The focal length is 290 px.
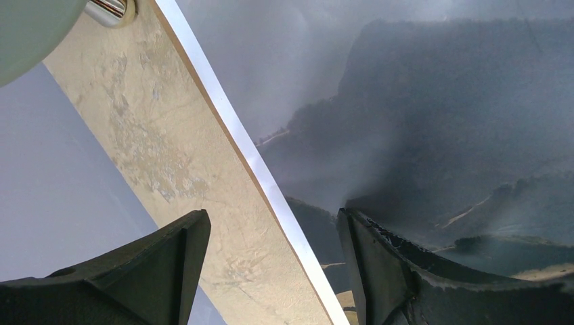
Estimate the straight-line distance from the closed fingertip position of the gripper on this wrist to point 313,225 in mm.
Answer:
33

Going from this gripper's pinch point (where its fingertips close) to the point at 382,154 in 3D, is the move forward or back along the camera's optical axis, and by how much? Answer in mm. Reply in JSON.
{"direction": "back", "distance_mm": 19}

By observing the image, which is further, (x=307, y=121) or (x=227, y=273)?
(x=227, y=273)

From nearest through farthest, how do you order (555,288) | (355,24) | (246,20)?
1. (555,288)
2. (355,24)
3. (246,20)

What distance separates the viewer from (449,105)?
10.6 centimetres

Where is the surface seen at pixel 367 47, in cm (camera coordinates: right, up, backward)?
(3.0, 4.6, -11.3)

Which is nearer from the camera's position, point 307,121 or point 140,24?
point 307,121

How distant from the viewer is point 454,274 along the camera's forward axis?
68 mm

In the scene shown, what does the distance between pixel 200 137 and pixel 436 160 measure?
0.14 m

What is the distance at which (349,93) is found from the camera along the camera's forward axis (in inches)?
4.92

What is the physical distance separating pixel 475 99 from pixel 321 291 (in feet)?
0.49

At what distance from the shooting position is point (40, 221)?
266 mm

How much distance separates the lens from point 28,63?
0.14 m

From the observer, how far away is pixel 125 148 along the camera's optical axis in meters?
0.26

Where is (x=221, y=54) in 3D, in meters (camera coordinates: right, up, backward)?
(-0.038, 0.059, -0.154)

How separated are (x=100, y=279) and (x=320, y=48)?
0.11m

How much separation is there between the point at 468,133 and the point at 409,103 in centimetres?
2.3

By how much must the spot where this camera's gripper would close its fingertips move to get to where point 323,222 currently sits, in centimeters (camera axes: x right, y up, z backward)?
(2.6, -0.8, -1.8)

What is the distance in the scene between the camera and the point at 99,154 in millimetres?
302

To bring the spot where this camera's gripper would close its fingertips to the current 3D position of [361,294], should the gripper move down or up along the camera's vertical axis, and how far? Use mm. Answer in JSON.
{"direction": "down", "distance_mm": 30}

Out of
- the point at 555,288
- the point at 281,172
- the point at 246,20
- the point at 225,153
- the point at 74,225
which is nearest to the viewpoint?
the point at 555,288

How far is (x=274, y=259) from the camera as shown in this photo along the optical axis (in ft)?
0.70

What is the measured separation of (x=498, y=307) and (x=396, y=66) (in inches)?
3.48

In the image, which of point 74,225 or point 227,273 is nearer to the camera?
point 227,273

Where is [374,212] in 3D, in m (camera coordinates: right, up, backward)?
(0.041, -0.023, -0.144)

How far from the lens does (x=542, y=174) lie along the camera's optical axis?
0.10 metres

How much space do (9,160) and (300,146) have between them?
286mm
